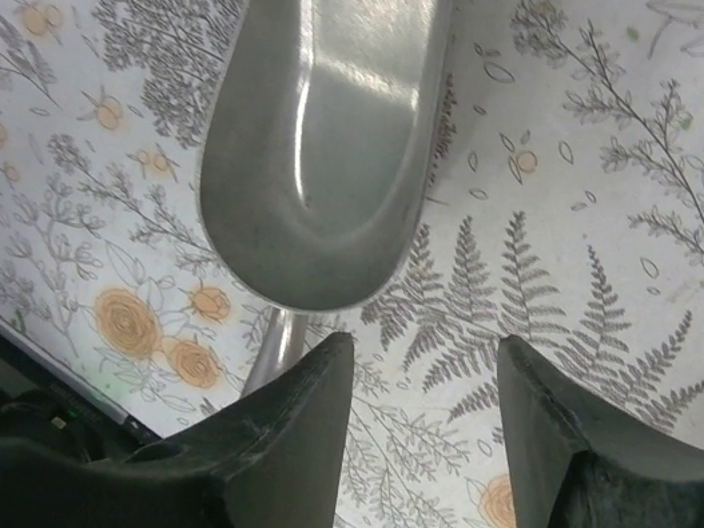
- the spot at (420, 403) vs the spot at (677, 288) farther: The spot at (420, 403).
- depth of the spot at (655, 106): 17.8 cm.
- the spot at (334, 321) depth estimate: 25.9 cm.
